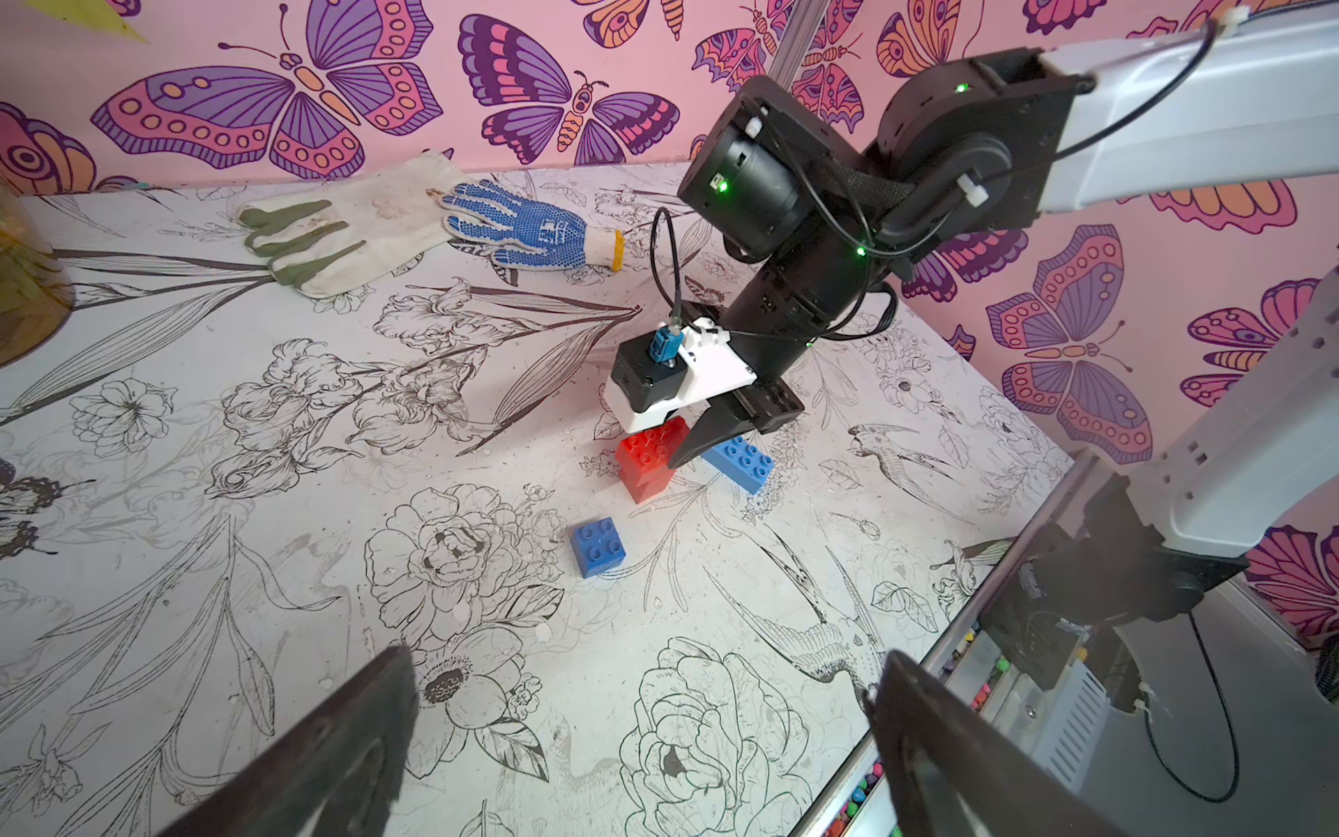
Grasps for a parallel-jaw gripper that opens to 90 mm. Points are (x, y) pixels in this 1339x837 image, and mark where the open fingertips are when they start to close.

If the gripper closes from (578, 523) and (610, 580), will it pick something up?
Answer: Yes

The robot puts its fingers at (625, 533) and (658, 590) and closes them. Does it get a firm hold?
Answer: No

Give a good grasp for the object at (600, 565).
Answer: [[564, 561], [628, 538]]

